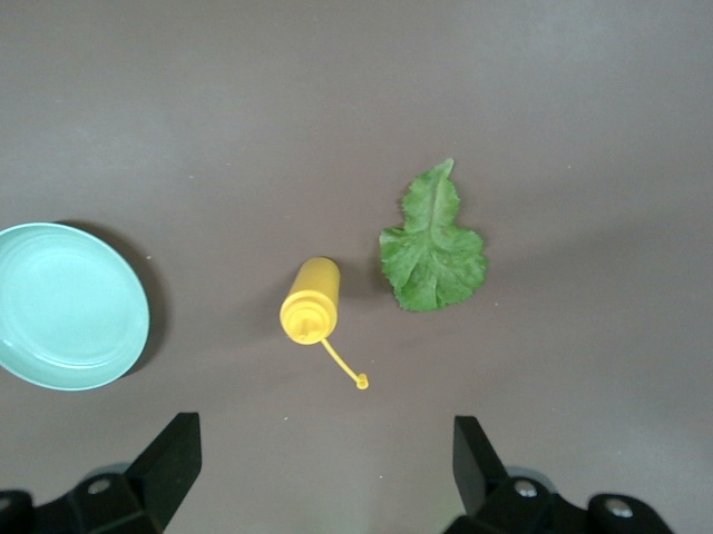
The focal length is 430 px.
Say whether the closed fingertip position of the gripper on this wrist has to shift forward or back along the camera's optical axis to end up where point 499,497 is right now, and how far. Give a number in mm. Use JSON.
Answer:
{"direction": "back", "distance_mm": 62}

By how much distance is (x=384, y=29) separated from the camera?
1.412 ft

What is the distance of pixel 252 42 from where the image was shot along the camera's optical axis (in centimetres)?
43.1

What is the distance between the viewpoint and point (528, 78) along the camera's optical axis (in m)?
0.444

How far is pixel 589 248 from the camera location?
0.494 metres

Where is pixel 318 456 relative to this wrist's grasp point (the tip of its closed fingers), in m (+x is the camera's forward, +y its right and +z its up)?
(0.397, -0.043, -0.186)

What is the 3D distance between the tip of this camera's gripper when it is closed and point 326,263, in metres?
0.317

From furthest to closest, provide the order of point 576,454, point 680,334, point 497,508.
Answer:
point 576,454 → point 680,334 → point 497,508

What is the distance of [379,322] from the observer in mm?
513

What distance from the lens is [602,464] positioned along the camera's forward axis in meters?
0.572

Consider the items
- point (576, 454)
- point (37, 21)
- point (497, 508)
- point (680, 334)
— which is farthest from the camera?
point (576, 454)

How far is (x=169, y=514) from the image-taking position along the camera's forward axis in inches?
4.87

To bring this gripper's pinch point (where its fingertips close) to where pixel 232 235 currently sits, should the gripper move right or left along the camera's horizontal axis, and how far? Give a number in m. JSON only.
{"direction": "left", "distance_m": 0.131}

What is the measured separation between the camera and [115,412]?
0.538 metres

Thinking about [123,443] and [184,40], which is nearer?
[184,40]

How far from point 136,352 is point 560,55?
1.847 feet

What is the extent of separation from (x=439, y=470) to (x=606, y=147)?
0.444 m

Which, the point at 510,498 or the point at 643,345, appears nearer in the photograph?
the point at 510,498

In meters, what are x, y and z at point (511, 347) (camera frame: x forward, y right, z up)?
(0.525, 0.186, -0.096)

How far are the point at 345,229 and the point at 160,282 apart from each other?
222 millimetres

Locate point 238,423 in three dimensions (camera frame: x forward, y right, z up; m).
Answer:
(0.546, -0.153, -0.197)

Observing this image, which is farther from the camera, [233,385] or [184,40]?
[233,385]

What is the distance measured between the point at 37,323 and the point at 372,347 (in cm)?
39.3

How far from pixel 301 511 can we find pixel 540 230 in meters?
0.480

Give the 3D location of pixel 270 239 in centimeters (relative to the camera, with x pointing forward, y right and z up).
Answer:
(48.4, -10.0, 3.3)

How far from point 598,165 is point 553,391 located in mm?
279

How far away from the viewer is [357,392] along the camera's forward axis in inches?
21.14
